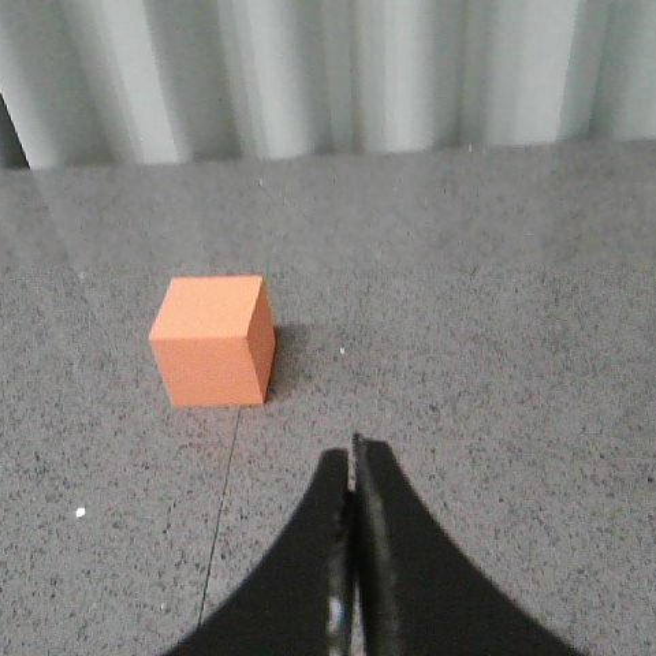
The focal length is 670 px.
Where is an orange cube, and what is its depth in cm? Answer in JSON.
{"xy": [213, 335], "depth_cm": 39.9}
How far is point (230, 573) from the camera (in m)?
0.349
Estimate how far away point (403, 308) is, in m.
0.500
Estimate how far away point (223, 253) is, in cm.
56.8
